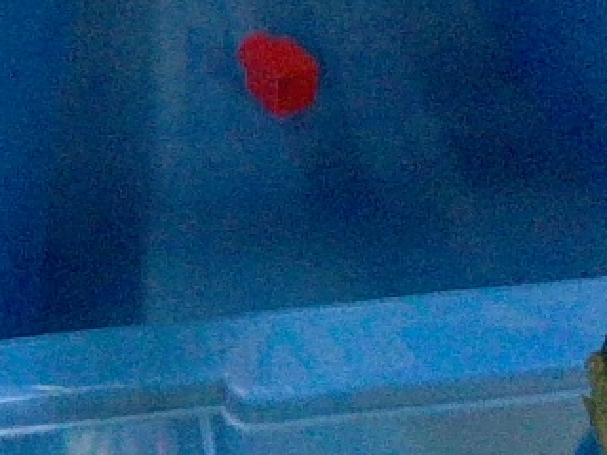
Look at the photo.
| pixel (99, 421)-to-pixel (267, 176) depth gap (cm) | 29.0 |
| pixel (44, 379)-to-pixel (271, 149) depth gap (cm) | 31.0 |
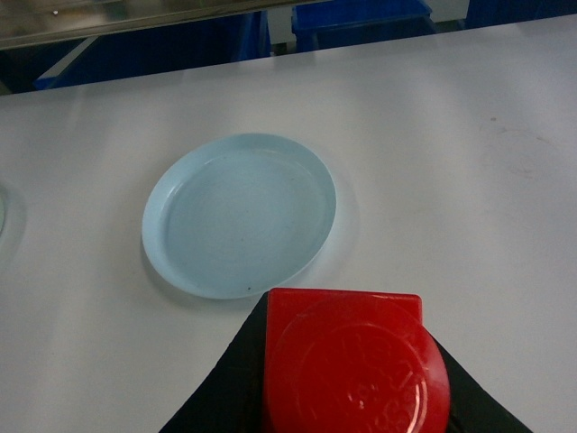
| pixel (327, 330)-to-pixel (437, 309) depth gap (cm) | 21.7 |
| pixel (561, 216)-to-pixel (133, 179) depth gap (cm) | 7.9 |
